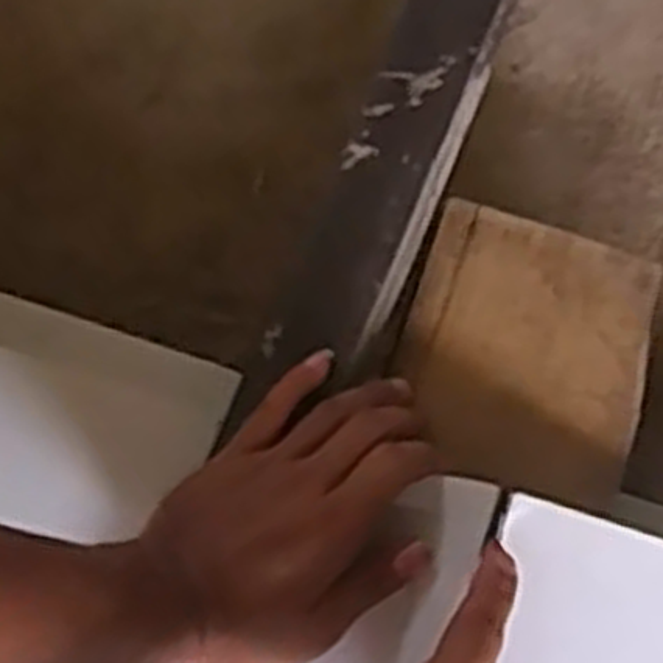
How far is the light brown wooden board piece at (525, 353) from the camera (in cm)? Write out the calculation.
Opposite edges: (563, 230), (486, 479)
Real size ~ 13.4 cm
Size in pixels = sqrt((563 - 486)**2 + (479 - 230)**2) = 261 px
Focal length ~ 1230 px
Distance = focal length * real size / size in pixels = 1230 * 13.4 / 261 = 63.1 cm
